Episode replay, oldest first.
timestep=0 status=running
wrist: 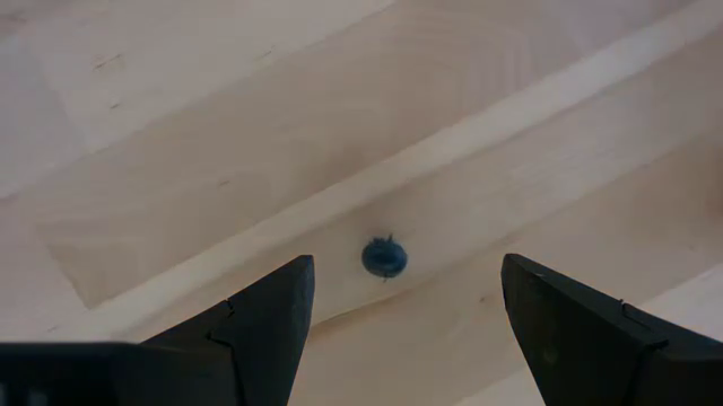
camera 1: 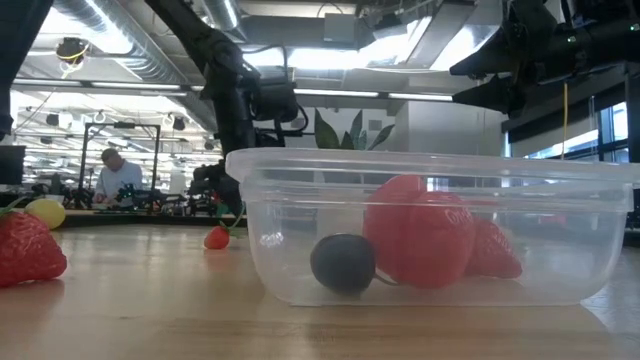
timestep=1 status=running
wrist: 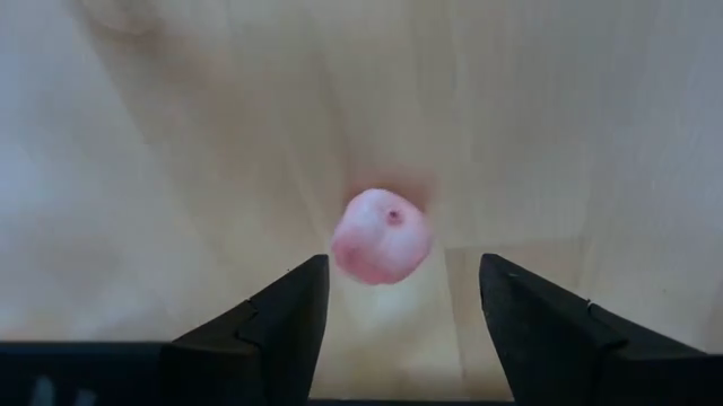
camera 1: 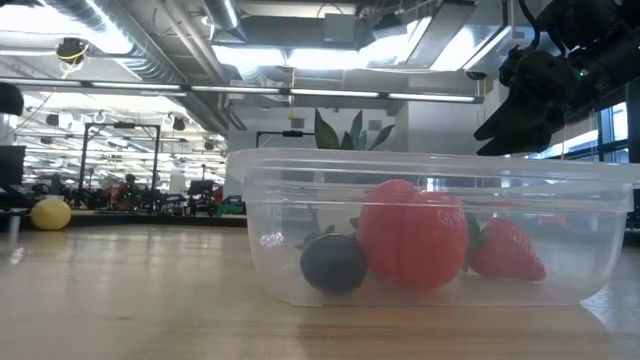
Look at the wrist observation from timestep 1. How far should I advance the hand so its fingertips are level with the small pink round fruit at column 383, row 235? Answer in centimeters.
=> About 2.6 cm.
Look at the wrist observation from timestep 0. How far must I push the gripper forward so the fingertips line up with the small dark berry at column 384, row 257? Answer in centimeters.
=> About 2.3 cm, forward only.
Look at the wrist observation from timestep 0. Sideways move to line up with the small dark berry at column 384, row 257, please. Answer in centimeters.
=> Close to 0.3 cm left.
